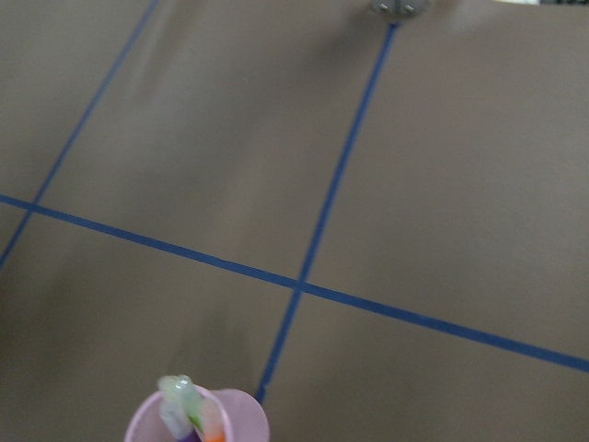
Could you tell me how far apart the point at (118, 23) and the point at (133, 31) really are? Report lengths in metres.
Around 0.044m.
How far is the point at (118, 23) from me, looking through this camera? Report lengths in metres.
Around 0.689m.
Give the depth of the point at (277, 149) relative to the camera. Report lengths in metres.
Around 0.512m.
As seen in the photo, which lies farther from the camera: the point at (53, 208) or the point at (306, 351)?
The point at (53, 208).
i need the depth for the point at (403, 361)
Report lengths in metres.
Around 0.388m.
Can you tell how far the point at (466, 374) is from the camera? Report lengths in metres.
Around 0.371m.
